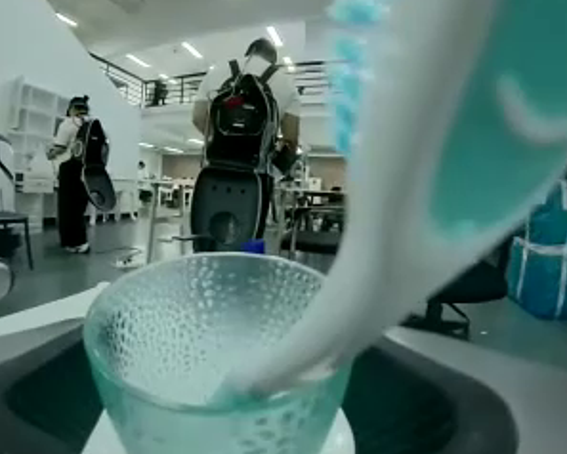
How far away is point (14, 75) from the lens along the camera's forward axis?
2.085m

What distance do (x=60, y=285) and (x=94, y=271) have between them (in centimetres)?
37.2

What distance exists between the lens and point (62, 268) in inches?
73.75

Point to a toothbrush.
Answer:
(487, 41)

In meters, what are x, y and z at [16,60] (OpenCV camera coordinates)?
(-3.045, -1.842, 2.058)

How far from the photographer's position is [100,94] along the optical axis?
3582mm

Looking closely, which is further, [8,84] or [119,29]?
[119,29]

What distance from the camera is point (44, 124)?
103.62 inches

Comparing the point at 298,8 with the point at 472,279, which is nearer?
the point at 472,279

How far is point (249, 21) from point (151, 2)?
252.7cm

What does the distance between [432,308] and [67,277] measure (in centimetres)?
222.3

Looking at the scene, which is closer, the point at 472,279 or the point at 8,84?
the point at 472,279

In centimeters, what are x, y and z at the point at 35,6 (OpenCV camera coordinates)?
(-311.2, -275.5, 212.8)

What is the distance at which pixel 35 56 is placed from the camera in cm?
230.8

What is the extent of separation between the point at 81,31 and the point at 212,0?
13.804 feet

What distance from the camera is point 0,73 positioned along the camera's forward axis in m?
1.904

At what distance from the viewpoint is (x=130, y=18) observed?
5.564 meters

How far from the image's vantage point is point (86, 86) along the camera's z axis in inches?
128.47
